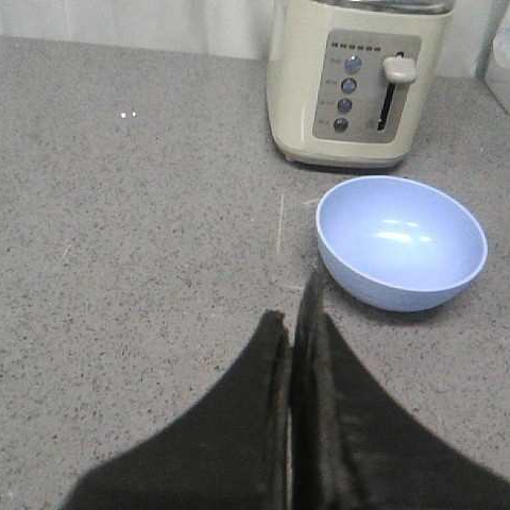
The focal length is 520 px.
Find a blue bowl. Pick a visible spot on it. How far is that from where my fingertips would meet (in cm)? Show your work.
Where the fingertips would meet: pixel (299, 382), depth ≈ 11.6 cm
Blue bowl: pixel (403, 247), depth ≈ 45.3 cm
Forward = object depth − fingertip depth = 45.3 − 11.6 = 33.7 cm
Right of the fingertips ≈ 8.9 cm
Down from the fingertips ≈ -2.1 cm
Distance = √(forward² + right² + down²) = √(33.7² + 8.9² + (-2.1)²) = 34.9 cm
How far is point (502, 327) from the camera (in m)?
0.416
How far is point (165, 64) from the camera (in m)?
0.681
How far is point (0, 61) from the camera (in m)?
0.633
